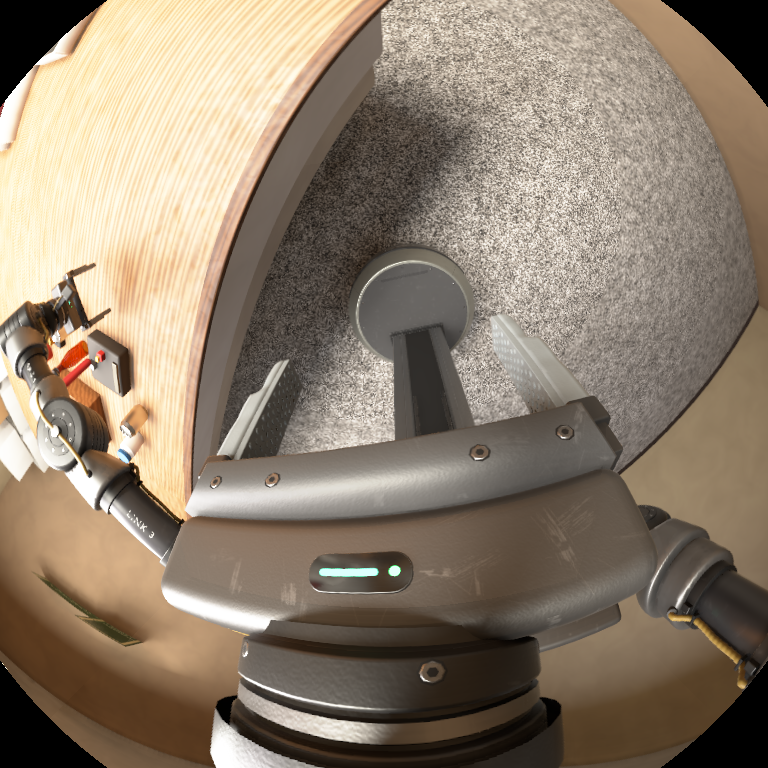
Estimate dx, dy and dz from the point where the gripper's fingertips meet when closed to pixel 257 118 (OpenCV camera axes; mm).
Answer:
(-209, -414, 134)

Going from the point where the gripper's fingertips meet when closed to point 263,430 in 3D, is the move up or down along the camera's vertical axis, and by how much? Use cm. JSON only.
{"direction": "down", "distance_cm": 3.7}

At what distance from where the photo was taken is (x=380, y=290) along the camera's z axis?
1.09 meters

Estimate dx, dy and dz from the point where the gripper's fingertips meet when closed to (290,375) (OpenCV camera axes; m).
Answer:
(-0.055, 0.012, -0.001)

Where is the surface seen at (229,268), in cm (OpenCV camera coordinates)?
(-38.4, -28.7, 59.8)

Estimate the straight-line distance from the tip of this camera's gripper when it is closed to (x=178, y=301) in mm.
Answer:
565

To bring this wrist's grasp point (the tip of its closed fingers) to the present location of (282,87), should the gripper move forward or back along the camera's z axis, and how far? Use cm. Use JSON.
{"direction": "forward", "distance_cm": 10.4}

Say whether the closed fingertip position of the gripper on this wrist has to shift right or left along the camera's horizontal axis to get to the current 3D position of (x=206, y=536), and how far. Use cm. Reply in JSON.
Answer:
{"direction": "left", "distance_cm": 4.6}

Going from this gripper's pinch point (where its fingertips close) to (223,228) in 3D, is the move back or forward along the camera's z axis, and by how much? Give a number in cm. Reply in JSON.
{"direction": "forward", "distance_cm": 24.7}

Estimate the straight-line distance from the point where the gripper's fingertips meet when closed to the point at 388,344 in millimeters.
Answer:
1095

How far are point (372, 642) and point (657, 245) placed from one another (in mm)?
2158

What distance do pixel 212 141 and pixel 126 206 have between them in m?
0.25

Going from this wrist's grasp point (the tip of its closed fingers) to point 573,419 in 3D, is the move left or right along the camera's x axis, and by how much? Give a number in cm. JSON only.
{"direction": "right", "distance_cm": 4.1}

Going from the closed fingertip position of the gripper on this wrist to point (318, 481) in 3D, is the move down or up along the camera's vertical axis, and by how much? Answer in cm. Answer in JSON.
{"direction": "down", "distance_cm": 4.0}

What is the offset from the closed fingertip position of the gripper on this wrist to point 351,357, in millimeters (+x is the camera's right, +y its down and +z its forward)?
(-184, -130, 1419)

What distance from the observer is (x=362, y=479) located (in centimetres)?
6.0

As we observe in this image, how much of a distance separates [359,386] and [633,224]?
76.57 inches

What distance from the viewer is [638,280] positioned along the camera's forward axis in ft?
3.88

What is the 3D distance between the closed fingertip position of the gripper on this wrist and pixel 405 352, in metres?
0.92

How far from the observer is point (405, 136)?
0.91 metres
